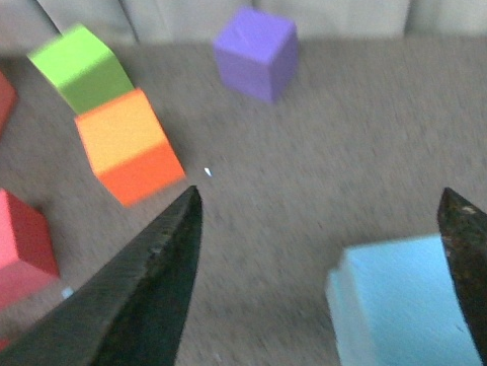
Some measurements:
the resting block @ [4, 260] in-plane end effector correction ... 19.0 cm to the left; 14.0 cm down.
TCP to the resting block @ [4, 260] along tool axis ... 11.1 cm.
